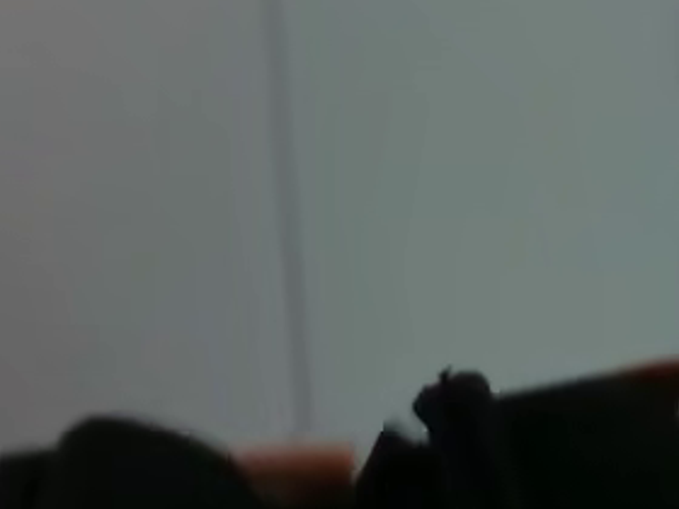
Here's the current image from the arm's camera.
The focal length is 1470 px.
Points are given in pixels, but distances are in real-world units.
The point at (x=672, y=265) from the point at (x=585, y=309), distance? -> 11.5 centimeters
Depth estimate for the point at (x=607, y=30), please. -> 94.0 centimeters
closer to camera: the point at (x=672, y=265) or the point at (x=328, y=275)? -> the point at (x=328, y=275)
